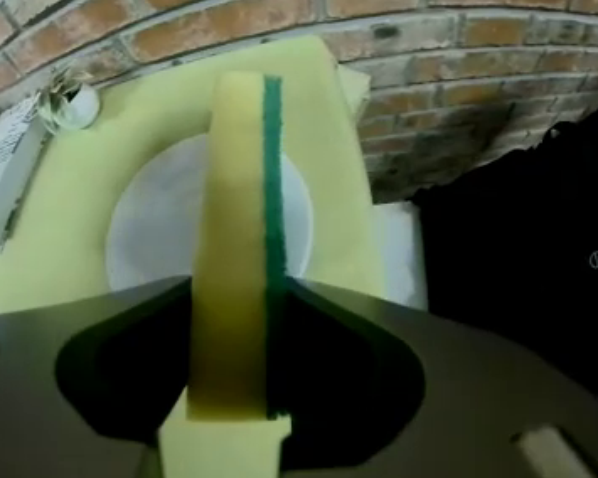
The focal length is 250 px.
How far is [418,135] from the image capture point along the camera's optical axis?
1.447ft

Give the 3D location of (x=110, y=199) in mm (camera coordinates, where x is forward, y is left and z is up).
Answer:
(196, 173, 27)

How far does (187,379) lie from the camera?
9.3 cm

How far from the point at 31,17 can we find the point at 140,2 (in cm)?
15.7

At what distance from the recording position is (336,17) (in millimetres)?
209

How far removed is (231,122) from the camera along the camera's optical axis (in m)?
0.100

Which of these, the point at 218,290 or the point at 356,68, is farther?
the point at 356,68

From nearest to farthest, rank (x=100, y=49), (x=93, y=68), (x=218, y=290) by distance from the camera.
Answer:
(x=218, y=290)
(x=100, y=49)
(x=93, y=68)

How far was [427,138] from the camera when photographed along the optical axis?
0.456m

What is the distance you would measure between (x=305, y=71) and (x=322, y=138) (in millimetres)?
86

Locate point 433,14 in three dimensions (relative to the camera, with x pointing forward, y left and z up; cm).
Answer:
(20.9, -17.2, 23.8)

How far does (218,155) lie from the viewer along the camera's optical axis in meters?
0.098

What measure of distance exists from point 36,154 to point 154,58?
215 millimetres

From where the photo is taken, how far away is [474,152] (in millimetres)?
522

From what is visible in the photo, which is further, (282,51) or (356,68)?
(356,68)

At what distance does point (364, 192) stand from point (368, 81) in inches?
7.95

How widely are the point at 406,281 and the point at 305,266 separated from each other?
0.354 meters

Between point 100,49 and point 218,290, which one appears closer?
point 218,290

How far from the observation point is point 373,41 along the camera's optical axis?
243 millimetres

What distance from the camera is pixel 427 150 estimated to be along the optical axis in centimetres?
49.7

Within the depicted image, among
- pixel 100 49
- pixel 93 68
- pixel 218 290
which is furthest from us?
pixel 93 68

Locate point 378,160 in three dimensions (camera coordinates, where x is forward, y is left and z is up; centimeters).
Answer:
(51.7, -17.0, 15.5)

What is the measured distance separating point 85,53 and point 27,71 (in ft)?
0.404
